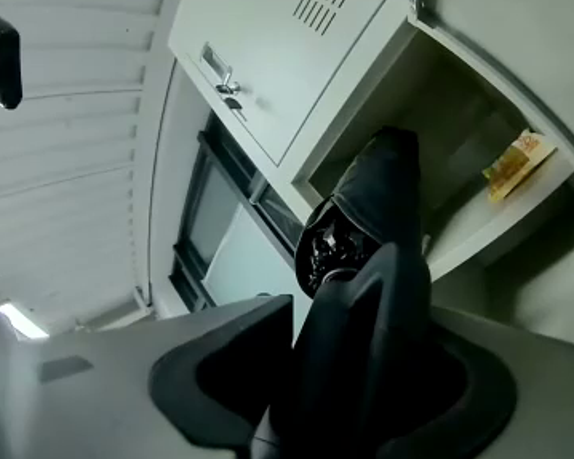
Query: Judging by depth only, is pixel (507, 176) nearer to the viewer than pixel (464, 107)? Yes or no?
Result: yes
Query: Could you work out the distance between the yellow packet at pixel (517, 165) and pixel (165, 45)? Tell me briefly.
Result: Just about 164.5 cm.
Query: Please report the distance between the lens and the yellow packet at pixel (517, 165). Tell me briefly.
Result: Approximately 20.3 cm.
